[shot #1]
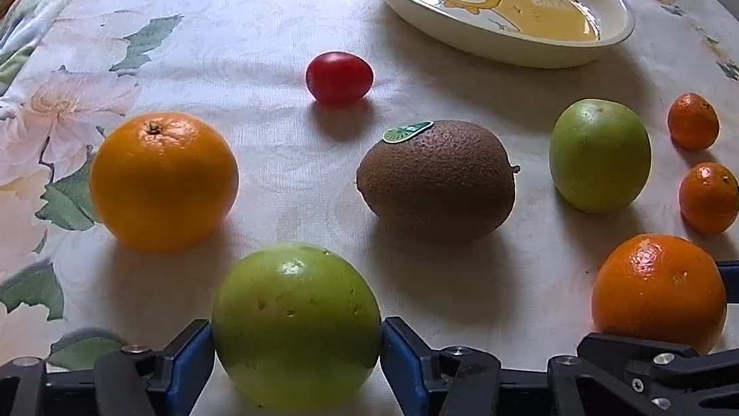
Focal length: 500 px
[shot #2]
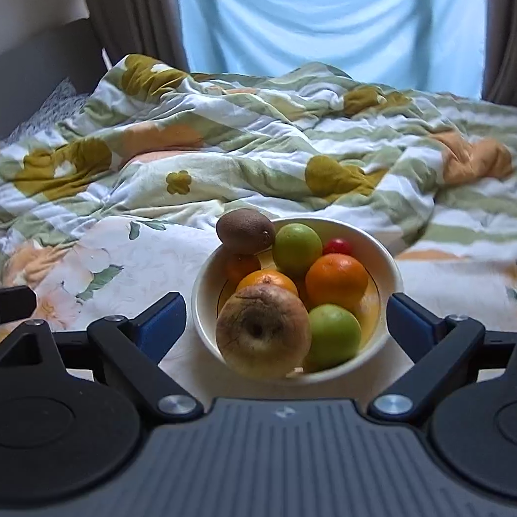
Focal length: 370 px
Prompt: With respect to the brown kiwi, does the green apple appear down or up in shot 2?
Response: Down.

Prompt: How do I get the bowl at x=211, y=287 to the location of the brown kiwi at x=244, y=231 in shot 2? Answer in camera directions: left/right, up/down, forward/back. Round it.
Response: Right: 3 cm, up: 6 cm, back: 1 cm.

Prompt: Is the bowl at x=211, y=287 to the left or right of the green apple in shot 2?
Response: Left.

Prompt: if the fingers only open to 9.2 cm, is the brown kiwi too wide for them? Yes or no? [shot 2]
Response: No.

